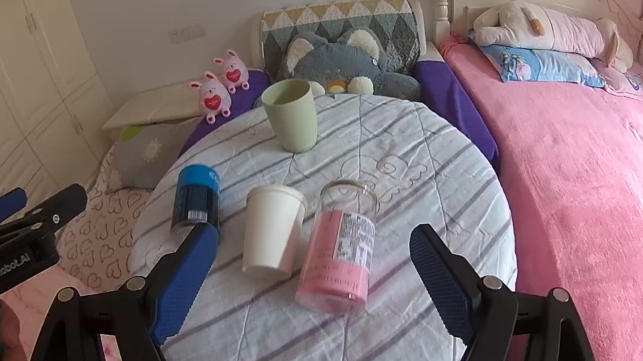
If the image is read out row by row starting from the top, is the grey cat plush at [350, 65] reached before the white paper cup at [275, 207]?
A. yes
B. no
A
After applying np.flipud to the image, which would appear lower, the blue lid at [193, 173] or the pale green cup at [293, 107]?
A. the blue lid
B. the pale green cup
B
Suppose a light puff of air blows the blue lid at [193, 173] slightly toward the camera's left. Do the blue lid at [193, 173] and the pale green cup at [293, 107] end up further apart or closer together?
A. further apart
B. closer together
A
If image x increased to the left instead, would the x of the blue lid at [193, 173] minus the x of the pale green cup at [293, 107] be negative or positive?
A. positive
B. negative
A
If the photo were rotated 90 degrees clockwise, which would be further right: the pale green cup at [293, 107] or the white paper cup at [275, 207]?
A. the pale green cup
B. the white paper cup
A
